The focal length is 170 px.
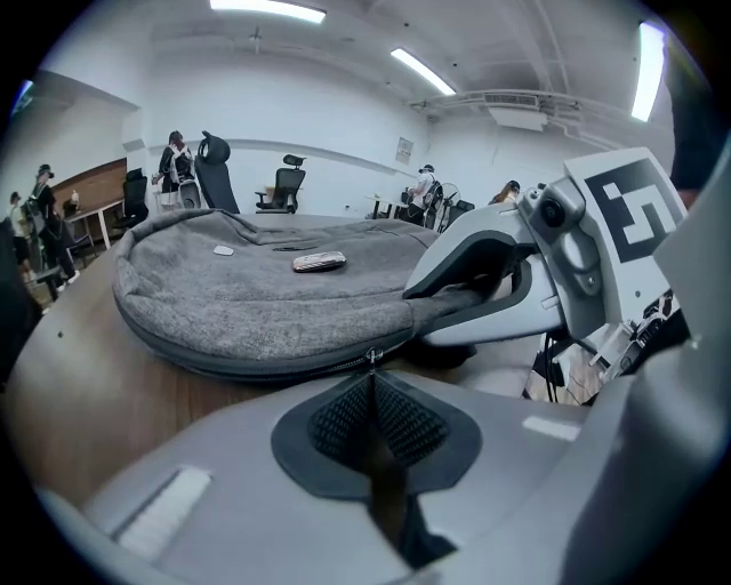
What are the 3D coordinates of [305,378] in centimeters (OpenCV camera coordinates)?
(-3.6, 5.2, 8.9)

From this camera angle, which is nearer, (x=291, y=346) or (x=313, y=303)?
(x=291, y=346)

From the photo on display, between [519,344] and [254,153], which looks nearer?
[519,344]

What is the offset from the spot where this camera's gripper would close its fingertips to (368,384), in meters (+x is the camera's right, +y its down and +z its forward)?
(-0.008, 0.006, -0.013)

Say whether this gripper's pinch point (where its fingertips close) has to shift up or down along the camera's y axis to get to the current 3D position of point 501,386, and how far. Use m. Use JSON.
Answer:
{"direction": "down", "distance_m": 0.057}

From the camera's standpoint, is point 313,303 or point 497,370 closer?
point 313,303

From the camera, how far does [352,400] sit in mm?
80

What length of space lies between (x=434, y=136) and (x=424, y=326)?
486.3 cm

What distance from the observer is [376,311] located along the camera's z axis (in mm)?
118

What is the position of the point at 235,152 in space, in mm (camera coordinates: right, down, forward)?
(-2049, -2104, 1870)

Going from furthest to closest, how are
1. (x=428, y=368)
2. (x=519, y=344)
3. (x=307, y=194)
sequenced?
(x=307, y=194)
(x=519, y=344)
(x=428, y=368)

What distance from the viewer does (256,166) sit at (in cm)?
216.2

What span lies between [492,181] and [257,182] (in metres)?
4.12

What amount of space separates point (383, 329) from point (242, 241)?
0.27 meters

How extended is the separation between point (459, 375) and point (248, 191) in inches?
135.95

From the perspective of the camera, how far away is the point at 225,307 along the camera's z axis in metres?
0.10

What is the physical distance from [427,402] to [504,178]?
12.470ft

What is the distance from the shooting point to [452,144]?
2830mm

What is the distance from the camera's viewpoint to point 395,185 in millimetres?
3659

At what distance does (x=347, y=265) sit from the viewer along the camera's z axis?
237 mm

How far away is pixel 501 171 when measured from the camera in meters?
2.26

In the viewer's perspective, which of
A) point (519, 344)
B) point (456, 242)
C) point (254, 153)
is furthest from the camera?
point (254, 153)

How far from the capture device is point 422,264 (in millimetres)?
133

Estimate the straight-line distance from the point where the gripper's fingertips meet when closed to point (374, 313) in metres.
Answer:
0.04

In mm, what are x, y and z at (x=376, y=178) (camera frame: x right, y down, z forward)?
(187, -2338, 3345)

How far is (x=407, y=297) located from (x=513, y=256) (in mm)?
88

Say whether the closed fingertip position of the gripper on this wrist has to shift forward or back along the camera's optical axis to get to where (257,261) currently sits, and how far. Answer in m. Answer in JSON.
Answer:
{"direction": "forward", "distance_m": 0.084}
